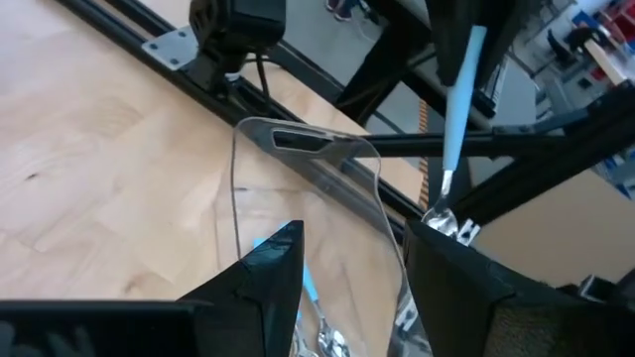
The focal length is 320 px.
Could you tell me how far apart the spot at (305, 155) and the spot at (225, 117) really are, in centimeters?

12.8 centimeters or so.

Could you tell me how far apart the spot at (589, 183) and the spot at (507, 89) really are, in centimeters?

100.3 centimeters or so.

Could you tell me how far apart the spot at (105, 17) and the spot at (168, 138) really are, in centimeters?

18.6 centimeters or so.

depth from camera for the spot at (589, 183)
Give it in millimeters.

I'd say 1544 millimeters.

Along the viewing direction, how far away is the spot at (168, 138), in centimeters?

Close to 37.0 centimeters.

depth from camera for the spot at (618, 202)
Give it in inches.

Close to 59.5 inches.

